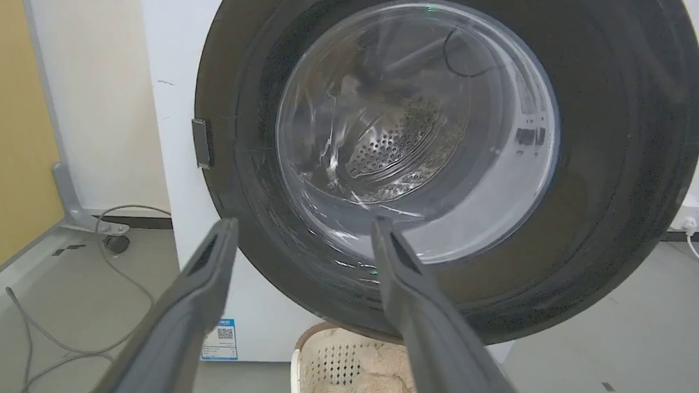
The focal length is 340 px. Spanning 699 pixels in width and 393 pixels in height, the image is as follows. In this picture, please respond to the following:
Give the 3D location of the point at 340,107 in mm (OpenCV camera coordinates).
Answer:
(-13, -123, 478)

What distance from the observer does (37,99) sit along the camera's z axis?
0.798m

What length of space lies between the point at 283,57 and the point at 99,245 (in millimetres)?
902

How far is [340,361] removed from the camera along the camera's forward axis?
23.24 inches

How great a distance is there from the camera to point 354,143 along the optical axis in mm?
509

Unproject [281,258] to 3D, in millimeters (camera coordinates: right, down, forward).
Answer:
(-98, 89, 473)

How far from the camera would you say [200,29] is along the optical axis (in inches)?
14.96

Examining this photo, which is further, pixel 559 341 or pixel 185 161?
pixel 559 341

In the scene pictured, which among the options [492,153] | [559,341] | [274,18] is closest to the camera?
[274,18]

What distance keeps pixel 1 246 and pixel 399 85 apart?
987 millimetres

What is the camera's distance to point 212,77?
1.231 ft

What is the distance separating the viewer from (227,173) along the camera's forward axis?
1.388 feet

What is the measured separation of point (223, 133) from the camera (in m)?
0.403

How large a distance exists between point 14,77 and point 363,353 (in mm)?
1016

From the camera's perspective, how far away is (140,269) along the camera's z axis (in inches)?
34.65

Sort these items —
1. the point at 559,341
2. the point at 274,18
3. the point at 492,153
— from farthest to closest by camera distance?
1. the point at 559,341
2. the point at 492,153
3. the point at 274,18

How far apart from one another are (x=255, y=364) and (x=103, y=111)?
803mm

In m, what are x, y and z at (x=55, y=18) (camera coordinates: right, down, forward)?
(-0.741, -0.457, 0.770)

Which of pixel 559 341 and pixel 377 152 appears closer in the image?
pixel 377 152

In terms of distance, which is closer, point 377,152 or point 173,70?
point 173,70

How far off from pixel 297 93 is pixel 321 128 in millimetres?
64

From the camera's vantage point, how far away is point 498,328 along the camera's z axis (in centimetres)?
41.3

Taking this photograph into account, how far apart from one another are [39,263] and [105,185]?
0.285 meters
